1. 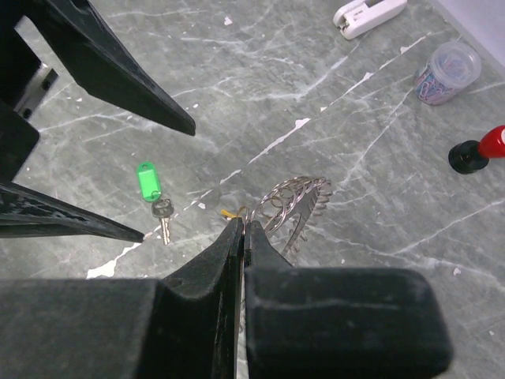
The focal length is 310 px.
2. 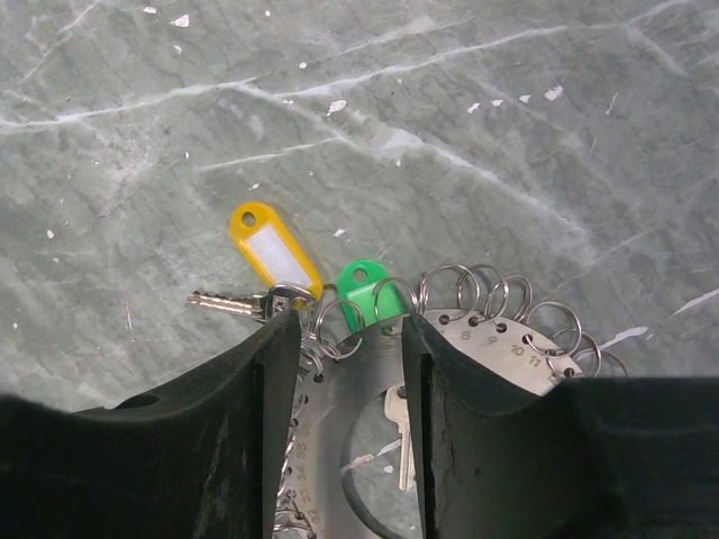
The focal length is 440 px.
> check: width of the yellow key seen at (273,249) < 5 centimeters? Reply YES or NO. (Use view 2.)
YES
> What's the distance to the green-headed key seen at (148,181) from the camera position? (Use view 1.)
Roughly 36.4 centimeters.
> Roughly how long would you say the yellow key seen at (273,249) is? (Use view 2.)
Estimated 4.0 centimeters.
